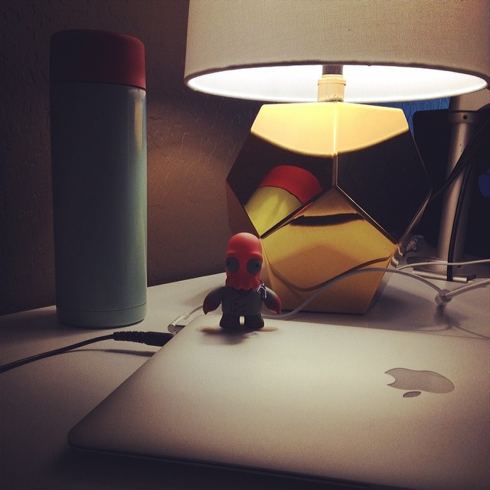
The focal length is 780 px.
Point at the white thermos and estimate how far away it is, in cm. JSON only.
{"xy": [98, 177], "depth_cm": 59.1}
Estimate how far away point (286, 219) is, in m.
0.65
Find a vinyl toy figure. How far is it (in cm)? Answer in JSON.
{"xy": [243, 285], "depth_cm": 57.7}
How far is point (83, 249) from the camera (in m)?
0.60
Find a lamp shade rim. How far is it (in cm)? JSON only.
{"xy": [354, 74], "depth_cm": 77.3}
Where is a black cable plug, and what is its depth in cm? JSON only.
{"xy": [144, 338], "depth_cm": 57.3}
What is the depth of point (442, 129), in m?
1.01
